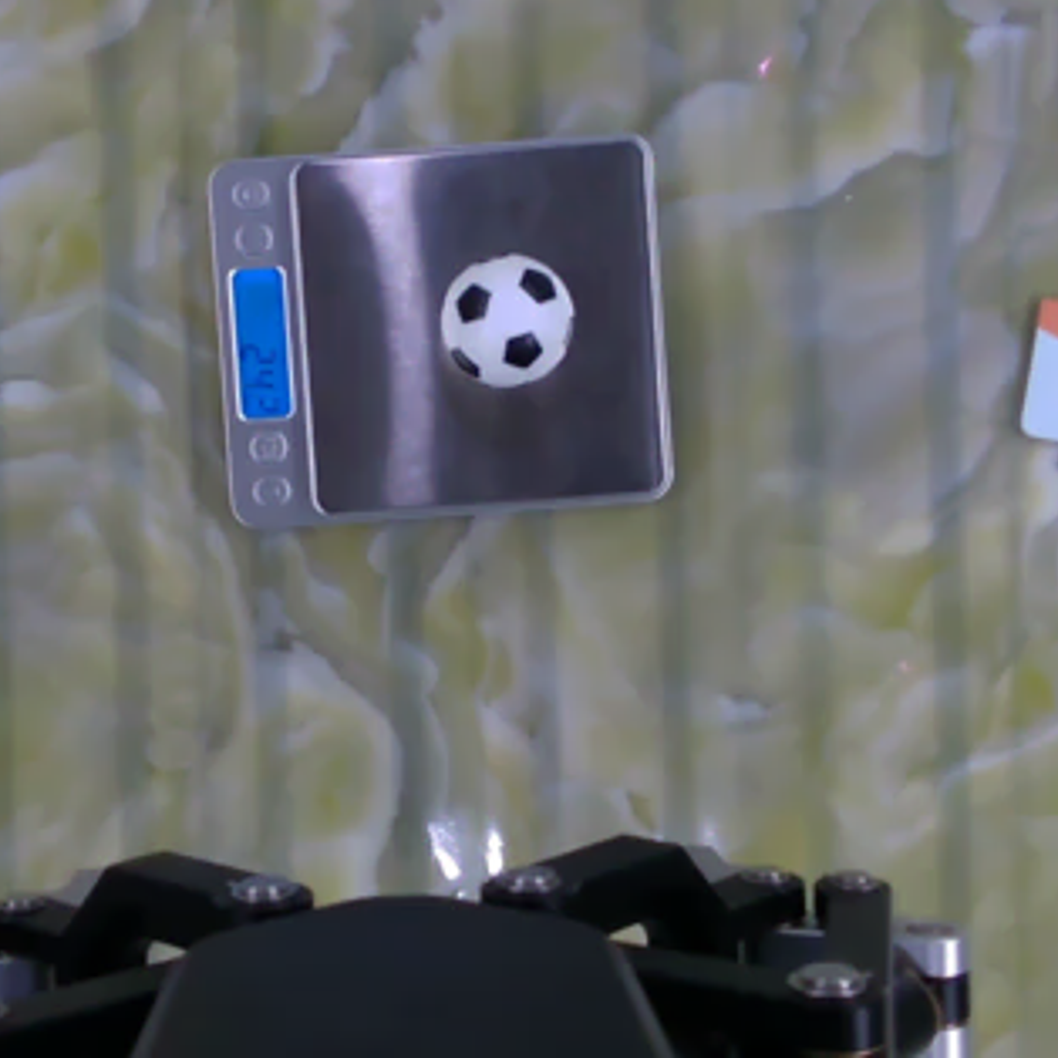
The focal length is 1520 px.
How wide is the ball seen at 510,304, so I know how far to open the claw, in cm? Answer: 3.4
